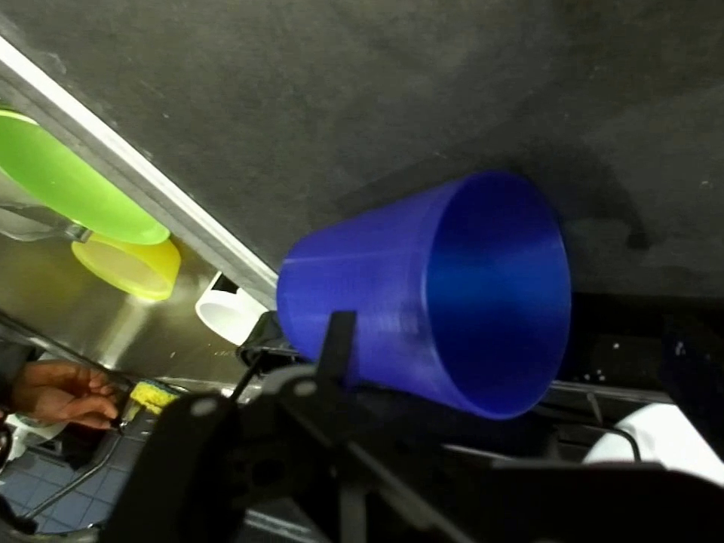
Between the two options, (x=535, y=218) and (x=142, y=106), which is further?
(x=142, y=106)

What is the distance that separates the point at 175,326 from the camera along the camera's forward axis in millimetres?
717

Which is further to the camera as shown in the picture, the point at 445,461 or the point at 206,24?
the point at 206,24

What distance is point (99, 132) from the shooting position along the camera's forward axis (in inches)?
10.51

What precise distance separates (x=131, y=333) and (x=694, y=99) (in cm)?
74.3

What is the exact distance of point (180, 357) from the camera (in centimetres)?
67.9

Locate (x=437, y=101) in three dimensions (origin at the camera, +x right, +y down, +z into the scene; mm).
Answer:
(24, -55, 176)

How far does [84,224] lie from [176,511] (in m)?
0.442

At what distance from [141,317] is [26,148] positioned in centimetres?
38.3

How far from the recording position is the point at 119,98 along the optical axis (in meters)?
0.241

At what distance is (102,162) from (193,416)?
226 millimetres

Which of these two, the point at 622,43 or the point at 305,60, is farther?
the point at 305,60

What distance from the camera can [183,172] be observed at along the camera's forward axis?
0.891 ft

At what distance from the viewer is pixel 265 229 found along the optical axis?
0.289 m

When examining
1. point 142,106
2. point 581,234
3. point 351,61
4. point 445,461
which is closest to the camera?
point 445,461

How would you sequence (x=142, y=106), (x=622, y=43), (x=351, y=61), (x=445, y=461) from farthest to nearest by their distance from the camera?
(x=142, y=106) → (x=351, y=61) → (x=622, y=43) → (x=445, y=461)

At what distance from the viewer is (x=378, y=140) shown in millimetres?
202

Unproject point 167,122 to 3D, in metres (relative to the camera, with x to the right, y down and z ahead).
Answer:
(-0.082, -0.063, 0.243)

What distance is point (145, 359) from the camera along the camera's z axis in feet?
2.364

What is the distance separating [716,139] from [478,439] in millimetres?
130

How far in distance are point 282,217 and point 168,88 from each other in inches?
3.02

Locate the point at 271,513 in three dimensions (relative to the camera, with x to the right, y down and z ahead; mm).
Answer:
(-34, 92, 215)

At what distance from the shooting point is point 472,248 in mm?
203
